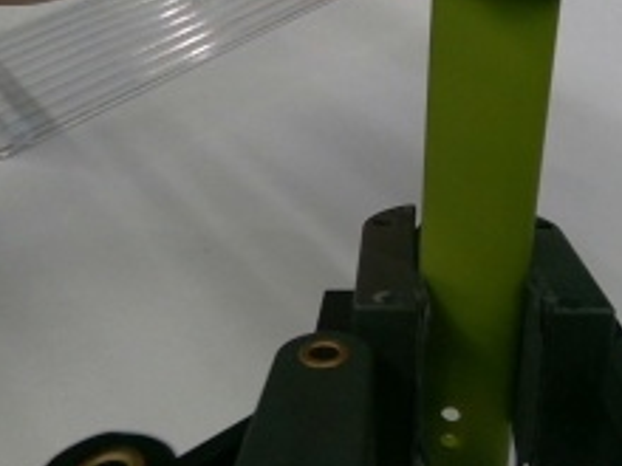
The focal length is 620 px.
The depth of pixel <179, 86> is 28.4 centimeters.
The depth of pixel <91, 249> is 22.6 centimeters.
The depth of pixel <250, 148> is 25.0 centimeters.
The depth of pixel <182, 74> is 28.9 centimeters.
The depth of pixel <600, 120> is 23.5 centimeters.
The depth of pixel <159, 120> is 26.9 centimeters.
